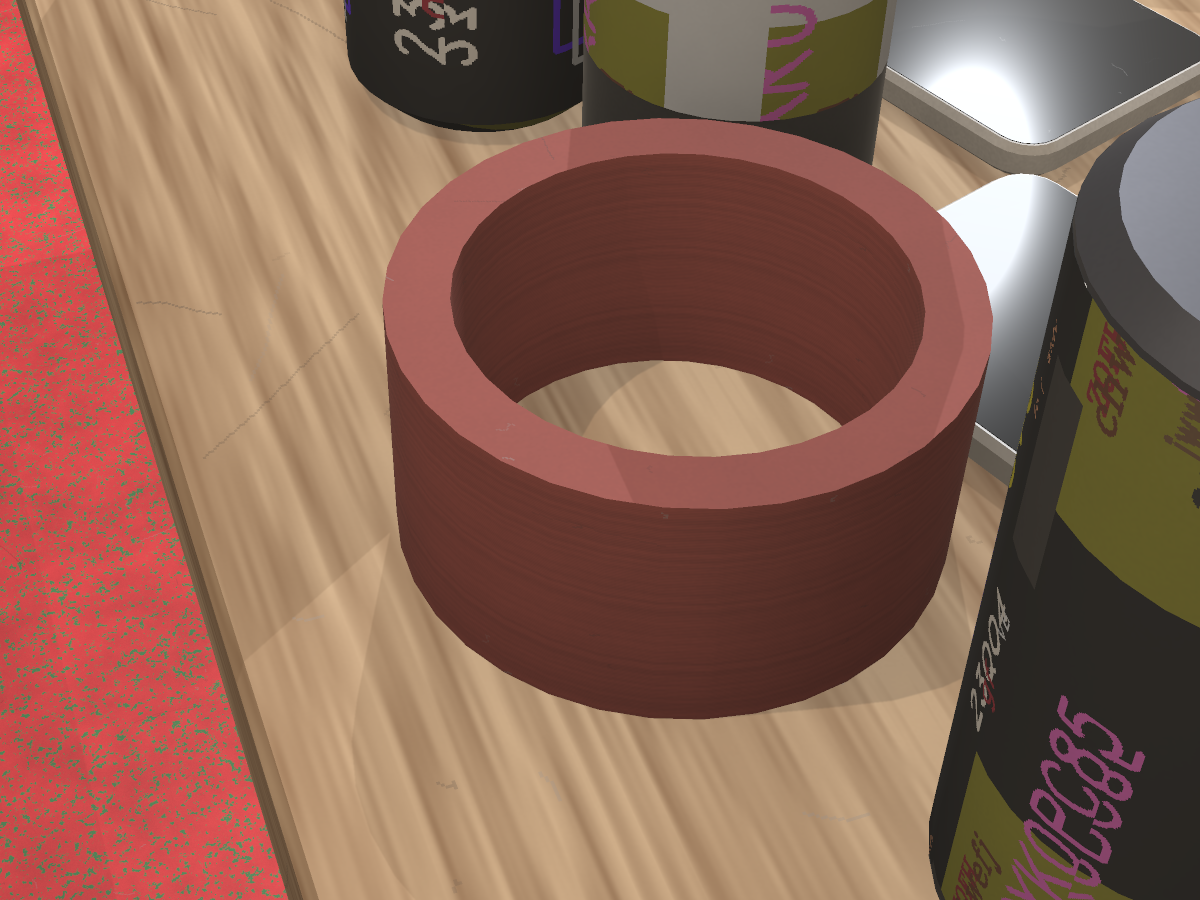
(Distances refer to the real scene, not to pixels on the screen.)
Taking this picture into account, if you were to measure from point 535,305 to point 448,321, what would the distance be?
0.047 metres

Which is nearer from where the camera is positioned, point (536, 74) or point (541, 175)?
point (541, 175)

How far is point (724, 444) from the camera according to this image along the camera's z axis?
35.9 centimetres

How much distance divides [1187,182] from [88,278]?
160.1 centimetres

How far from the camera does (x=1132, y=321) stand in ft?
0.662

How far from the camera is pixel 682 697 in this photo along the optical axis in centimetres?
31.0

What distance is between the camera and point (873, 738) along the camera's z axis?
1.023 feet

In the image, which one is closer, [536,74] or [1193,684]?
[1193,684]

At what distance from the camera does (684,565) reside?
0.289 meters

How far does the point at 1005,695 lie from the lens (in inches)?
9.77

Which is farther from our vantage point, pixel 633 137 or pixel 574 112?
pixel 574 112

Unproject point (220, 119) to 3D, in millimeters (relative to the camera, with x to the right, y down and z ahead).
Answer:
(-83, -72, 430)

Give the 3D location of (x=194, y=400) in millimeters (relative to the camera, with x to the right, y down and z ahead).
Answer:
(-75, -9, 365)

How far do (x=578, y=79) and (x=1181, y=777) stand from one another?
0.239 m

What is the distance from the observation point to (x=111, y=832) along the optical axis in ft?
4.295

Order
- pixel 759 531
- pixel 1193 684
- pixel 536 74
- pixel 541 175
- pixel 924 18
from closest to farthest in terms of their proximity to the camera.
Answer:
1. pixel 1193 684
2. pixel 759 531
3. pixel 541 175
4. pixel 536 74
5. pixel 924 18

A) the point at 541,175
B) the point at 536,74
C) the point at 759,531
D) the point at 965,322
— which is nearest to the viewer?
the point at 759,531

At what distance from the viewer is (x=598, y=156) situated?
0.341m

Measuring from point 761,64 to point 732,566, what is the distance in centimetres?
11.0

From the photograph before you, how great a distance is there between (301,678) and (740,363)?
0.107 m

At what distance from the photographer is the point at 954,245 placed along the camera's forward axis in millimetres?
326

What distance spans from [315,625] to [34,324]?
142.9 centimetres

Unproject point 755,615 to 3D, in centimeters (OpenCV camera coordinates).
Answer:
(2.4, 2.5, 29.8)
